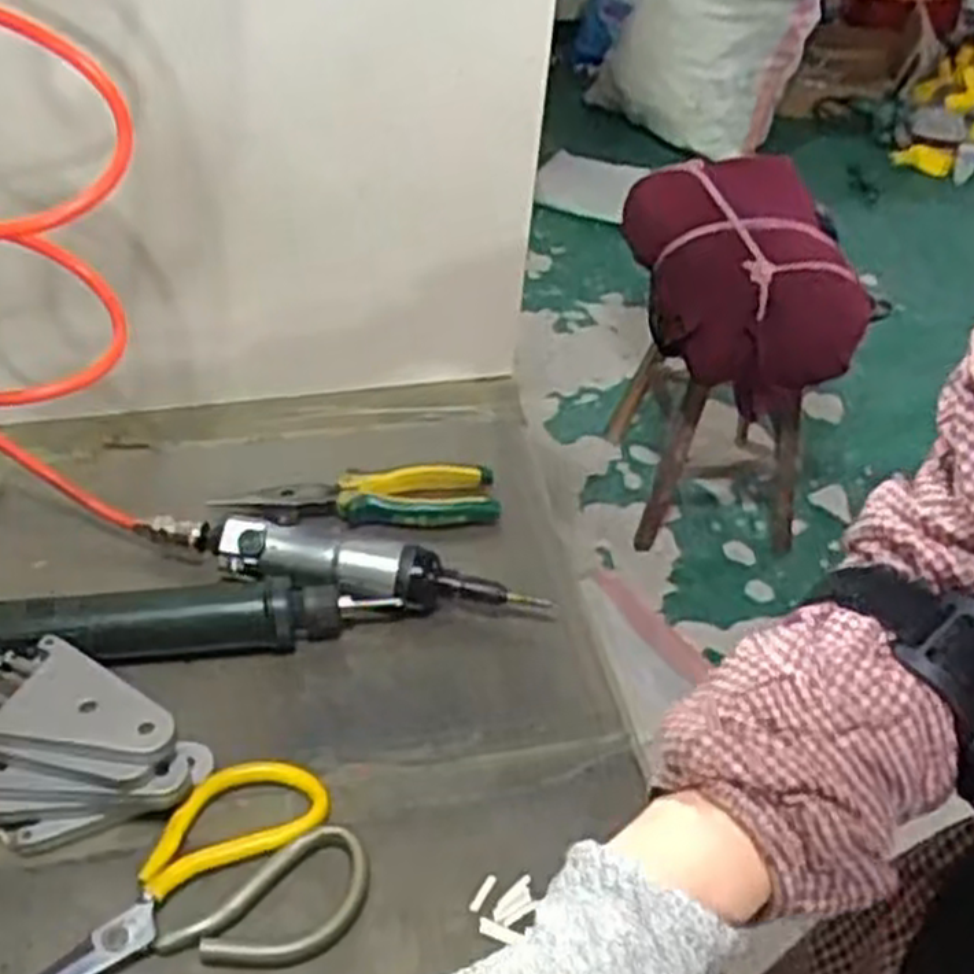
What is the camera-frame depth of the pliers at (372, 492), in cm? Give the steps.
Edge pixels: (209, 503), (500, 505)
Real size across the line of sight ~ 20.7 cm
Size in pixels = sqrt((500 - 209)**2 + (505 - 503)**2) = 291 px
Focal length ~ 1070 px
Distance from the camera = focal length * real size / size in pixels = 1070 * 20.7 / 291 = 76.1 cm
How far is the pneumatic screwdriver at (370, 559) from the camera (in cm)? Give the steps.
Edge pixels: (139, 527), (548, 601)
Real size across the line of sight ~ 27.0 cm
Size in pixels = sqrt((548 - 139)**2 + (601 - 527)**2) = 416 px
Distance from the camera = focal length * real size / size in pixels = 1070 * 27.0 / 416 = 69.4 cm
